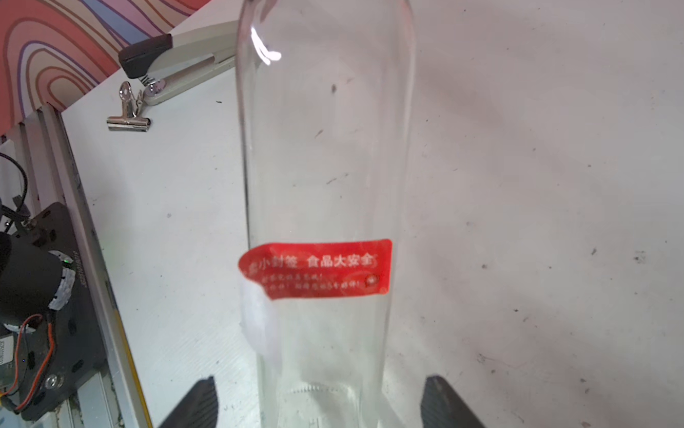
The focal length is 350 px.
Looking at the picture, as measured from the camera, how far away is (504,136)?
0.940 ft

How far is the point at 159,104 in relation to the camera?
41.2 cm

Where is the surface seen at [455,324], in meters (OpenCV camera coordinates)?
(0.073, 0.067, 0.232)

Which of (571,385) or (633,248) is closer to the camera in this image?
(571,385)

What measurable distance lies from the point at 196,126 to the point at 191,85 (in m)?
0.067

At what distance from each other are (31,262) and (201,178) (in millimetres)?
153

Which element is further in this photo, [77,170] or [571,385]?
[77,170]

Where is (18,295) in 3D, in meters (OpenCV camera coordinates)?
(-0.265, 0.062, 0.269)

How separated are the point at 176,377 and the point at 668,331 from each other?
316 mm

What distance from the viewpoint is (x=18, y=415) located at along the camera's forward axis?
10.58 inches

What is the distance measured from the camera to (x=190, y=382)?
25.3 centimetres

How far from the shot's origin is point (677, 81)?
27.5cm

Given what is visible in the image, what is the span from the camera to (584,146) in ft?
0.880

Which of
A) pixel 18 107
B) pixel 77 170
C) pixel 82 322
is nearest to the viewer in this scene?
pixel 82 322

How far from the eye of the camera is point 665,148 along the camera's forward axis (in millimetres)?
255

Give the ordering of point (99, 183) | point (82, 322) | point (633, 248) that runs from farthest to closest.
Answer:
1. point (99, 183)
2. point (82, 322)
3. point (633, 248)

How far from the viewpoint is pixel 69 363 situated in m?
0.269

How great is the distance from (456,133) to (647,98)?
0.456 ft

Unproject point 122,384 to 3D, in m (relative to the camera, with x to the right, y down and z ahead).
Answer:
(-0.170, 0.123, 0.262)

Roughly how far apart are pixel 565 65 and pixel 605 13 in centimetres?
7.0

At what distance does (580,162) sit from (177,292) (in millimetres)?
331

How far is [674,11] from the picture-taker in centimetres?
30.5

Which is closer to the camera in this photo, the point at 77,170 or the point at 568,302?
the point at 568,302
